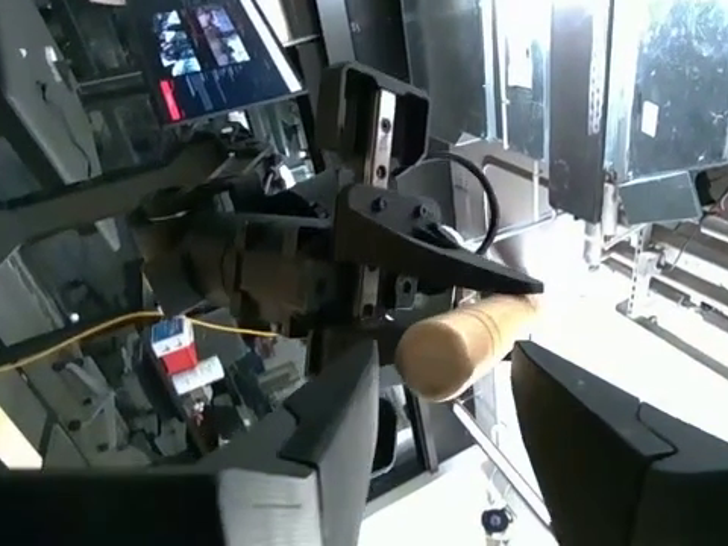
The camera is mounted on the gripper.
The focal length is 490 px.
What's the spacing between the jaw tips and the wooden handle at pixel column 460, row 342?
Something like 0.3 centimetres.

